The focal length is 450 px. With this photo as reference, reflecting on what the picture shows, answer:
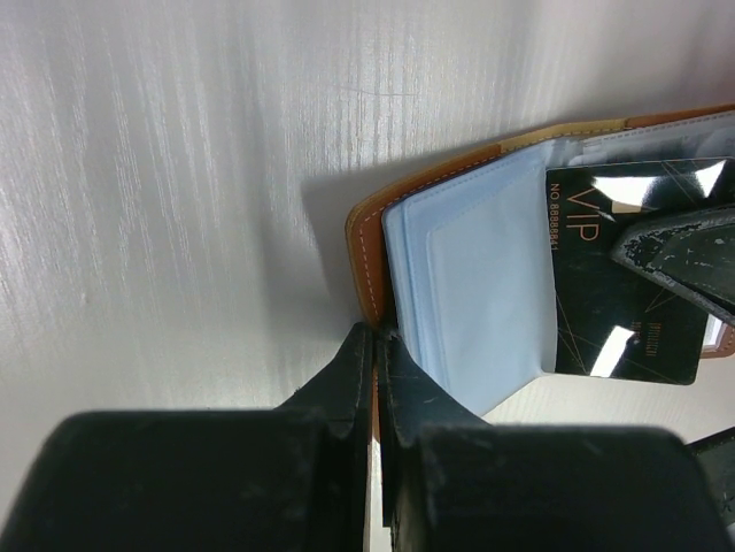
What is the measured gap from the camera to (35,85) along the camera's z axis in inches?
3.55

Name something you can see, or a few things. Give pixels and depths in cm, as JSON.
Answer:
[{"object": "black credit card marked VIP", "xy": [626, 283], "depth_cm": 14.8}]

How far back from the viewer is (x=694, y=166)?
0.130m

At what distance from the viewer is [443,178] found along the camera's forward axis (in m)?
0.130

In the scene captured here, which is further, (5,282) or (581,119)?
(581,119)

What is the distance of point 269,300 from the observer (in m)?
0.131

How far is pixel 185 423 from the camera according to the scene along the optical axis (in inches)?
1.33

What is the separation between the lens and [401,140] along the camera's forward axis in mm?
126

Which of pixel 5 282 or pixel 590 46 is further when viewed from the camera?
pixel 590 46

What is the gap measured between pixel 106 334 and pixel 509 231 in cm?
12.0

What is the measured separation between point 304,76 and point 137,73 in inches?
1.46

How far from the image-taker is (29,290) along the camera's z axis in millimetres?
106

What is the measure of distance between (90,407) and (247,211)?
71 mm

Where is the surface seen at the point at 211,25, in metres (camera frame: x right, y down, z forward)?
(-0.035, -0.055, 0.097)

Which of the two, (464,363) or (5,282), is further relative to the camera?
(464,363)

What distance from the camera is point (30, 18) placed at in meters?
0.086

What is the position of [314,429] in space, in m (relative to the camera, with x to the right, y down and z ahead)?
(-0.005, 0.012, 0.037)

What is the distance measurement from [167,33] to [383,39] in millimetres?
50
